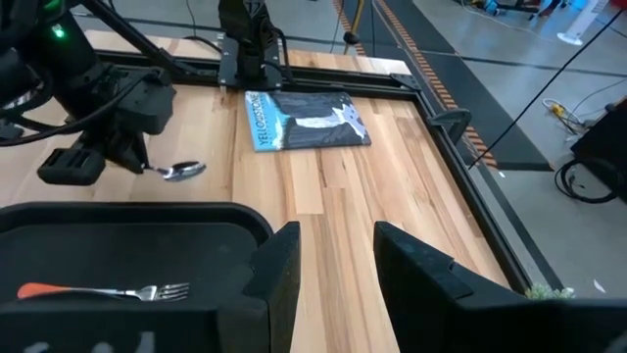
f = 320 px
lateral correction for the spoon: Left
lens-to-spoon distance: 47.9cm
